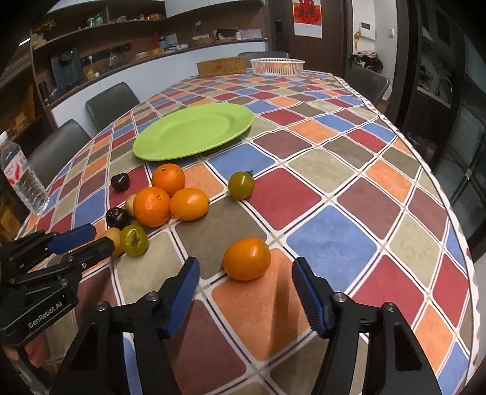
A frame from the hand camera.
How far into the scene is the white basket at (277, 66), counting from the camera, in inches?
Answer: Roughly 24.0 in from the viewpoint.
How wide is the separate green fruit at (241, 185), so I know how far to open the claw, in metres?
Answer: I'd put it at 0.026 m.
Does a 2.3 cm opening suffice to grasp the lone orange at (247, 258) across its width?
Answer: No
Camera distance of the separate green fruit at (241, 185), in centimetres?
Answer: I'd estimate 17.6 cm.
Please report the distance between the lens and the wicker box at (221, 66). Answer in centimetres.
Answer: I'd say 74.9 cm.
